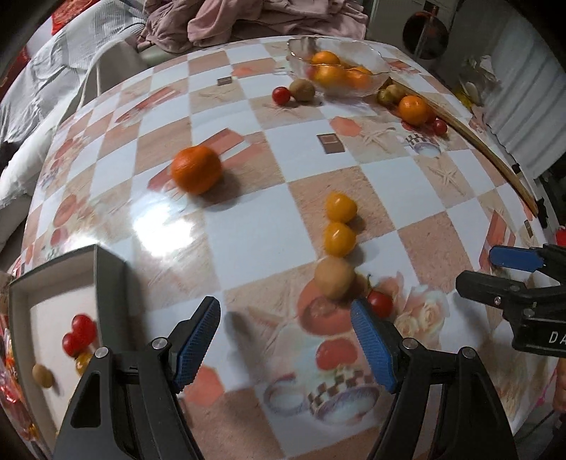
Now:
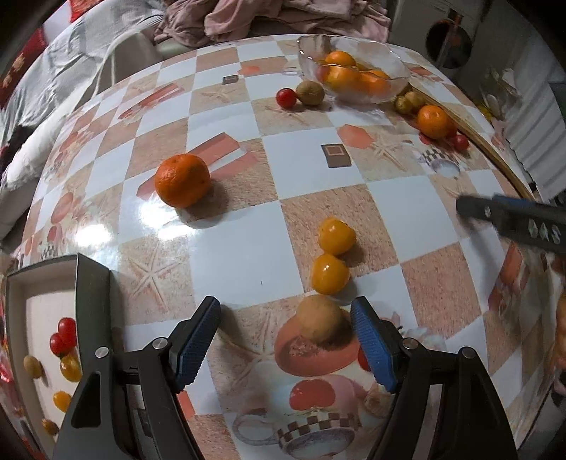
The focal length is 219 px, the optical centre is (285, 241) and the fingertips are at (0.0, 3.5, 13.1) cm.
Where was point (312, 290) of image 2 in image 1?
[325, 255]
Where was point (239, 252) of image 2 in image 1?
[255, 229]
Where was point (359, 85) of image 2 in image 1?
[345, 81]
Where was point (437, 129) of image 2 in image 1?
[417, 116]
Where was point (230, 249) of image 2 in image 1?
[246, 227]
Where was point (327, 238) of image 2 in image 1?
[334, 209]
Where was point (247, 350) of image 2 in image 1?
[272, 317]
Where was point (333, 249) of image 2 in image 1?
[340, 217]
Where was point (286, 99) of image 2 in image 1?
[281, 96]
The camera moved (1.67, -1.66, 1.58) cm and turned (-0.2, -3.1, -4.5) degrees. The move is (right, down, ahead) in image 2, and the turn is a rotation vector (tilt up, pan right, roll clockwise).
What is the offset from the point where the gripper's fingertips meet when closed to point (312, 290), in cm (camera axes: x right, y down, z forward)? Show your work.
Match in image 1: (325, 255)
Lens distortion: small
With the camera's turn undone = (325, 255) rotated by (0.2, 3.1, 4.5) degrees = (336, 258)
Shift in y = 258 - 290 = -32 px
Pixels from centre = 258 - 241 = 17 px
Depth = (focal length * move down - pixels from centre * move ahead) / shift = (219 * (-1.66) - 17 * 1.58) / (-32) = (-363.54 - 26.86) / (-32) = -390.4 / (-32) = 12.2 cm
Right of the camera = (x - centre x) * depth / focal length = (312 - 285) * 12.2 / 219 = 1.5 cm
Down from the camera = (y - centre y) * depth / focal length = (290 - 241) * 12.2 / 219 = 2.7 cm
From the fingertips = (right, down, depth) - fingertips = (1.5, 2.7, 12.2) - (0.0, 3.5, 13.1) = (1.5, -0.8, -0.9) cm
Is that point where the fingertips would close? yes
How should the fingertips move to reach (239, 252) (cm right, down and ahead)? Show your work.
Match in image 1: (255, 229)
Lens distortion: small
With the camera's turn undone = (255, 229) rotated by (0.2, 3.1, 4.5) degrees = (268, 226)
Shift in x = 268 - 239 = 29 px
Pixels from centre = 268 - 285 = -17 px
Depth = (focal length * move right - pixels from centre * move ahead) / shift = (219 * 1.67 - (-17) * 1.58) / 29 = (365.73 - (-26.86)) / 29 = 392.59 / 29 = 13.5 cm
Right of the camera = (x - centre x) * depth / focal length = (239 - 285) * 13.5 / 219 = -2.8 cm
Down from the camera = (y - centre y) * depth / focal length = (252 - 241) * 13.5 / 219 = 0.7 cm
From the fingertips = (right, down, depth) - fingertips = (-2.8, 0.7, 13.5) - (0.0, 3.5, 13.1) = (-2.8, -2.8, 0.4) cm
Is that point where the fingertips would close? no
